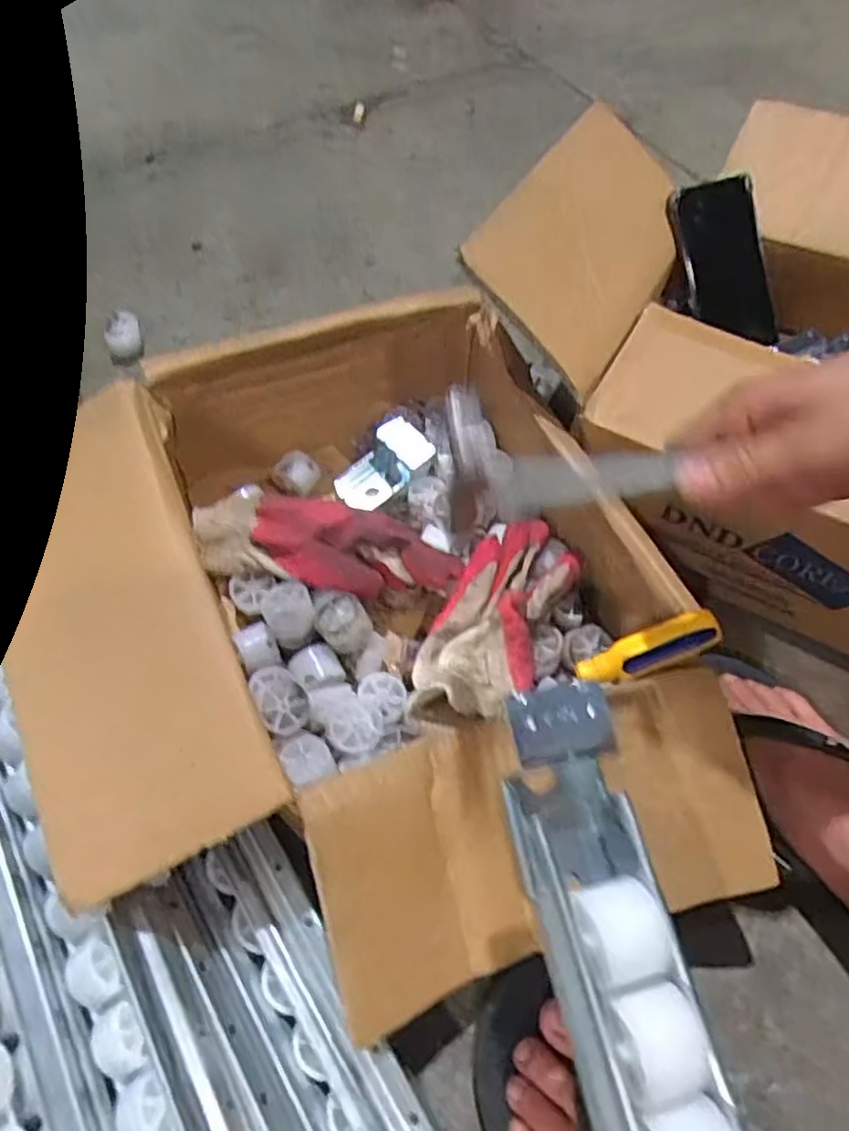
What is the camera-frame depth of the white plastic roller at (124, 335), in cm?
71.6
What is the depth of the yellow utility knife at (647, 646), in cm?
42.4
